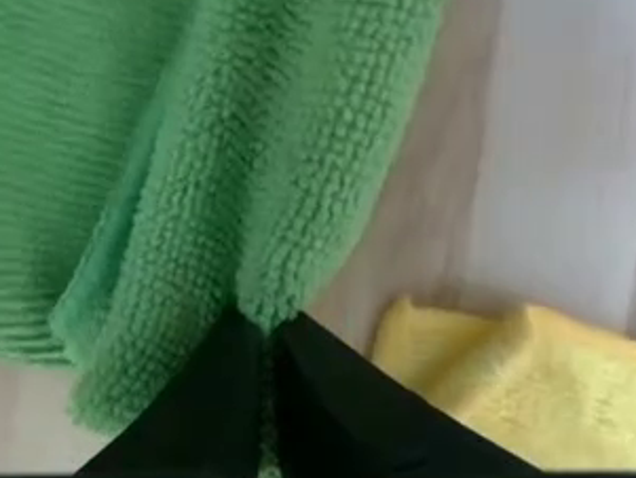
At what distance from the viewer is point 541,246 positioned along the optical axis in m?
0.163

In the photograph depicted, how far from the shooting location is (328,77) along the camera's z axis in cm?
10.6

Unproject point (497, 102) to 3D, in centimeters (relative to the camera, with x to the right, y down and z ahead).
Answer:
(3.6, -2.9, 15.1)

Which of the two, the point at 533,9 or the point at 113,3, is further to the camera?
the point at 533,9

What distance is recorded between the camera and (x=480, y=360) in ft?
0.511

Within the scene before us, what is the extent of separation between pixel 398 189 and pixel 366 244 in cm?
1.3

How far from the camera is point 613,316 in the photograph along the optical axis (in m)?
0.174

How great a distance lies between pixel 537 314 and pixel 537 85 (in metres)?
0.049

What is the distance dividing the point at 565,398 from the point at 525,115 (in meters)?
0.065

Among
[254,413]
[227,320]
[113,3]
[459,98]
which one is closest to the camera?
[254,413]

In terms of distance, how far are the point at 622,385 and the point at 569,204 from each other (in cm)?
4.5

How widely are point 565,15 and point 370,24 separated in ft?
0.212

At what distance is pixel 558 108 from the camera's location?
15.6cm

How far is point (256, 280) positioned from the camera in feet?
0.347

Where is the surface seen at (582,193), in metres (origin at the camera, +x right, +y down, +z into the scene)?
(0.057, -0.010, 0.164)

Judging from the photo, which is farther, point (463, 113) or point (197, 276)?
point (463, 113)

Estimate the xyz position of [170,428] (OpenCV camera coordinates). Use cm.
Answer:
(-1.4, 1.8, 6.5)

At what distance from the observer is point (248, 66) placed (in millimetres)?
107

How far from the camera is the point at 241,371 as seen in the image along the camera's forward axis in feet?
0.266

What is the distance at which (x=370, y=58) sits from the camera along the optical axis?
10.6 centimetres

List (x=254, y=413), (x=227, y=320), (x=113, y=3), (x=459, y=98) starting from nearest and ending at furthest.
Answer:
(x=254, y=413) → (x=227, y=320) → (x=113, y=3) → (x=459, y=98)

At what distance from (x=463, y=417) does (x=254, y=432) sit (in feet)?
0.308
